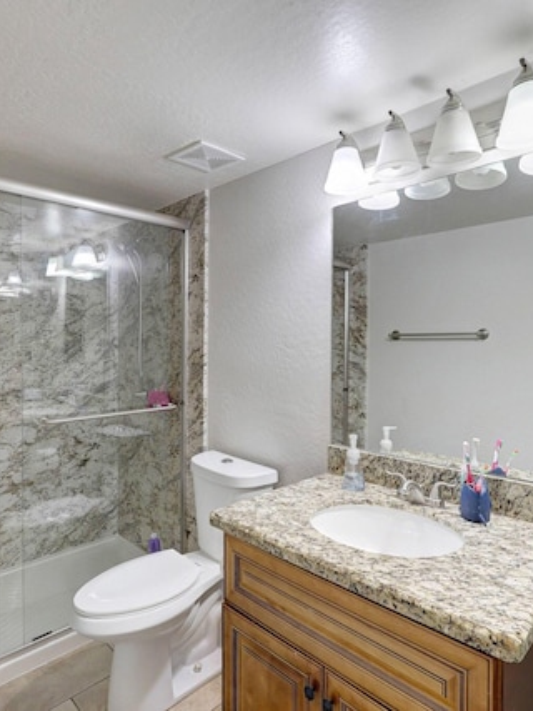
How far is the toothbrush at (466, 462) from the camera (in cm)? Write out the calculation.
Edges: (466, 440), (467, 484)
Real span across the view ≈ 13.5 cm
Span in the image = √((467 - 466)² + (484 - 440)²) = 44 px
Focal length ≈ 450 px
Distance from the camera = focal length · real span / span in the image = 450 · 13.5 / 44 = 138.1 cm
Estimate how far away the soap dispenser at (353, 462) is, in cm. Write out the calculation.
Edges: (353, 433), (353, 491)
Real span across the view ≈ 20.4 cm
Span in the image = 491 - 433 = 58 px
Distance from the camera = focal length · real span / span in the image = 450 · 20.4 / 58 = 158.3 cm
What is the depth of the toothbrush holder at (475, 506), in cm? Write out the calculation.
Edges: (469, 485), (469, 522)
Real span across the view ≈ 10.4 cm
Span in the image = 522 - 485 = 37 px
Distance from the camera = focal length · real span / span in the image = 450 · 10.4 / 37 = 126.5 cm
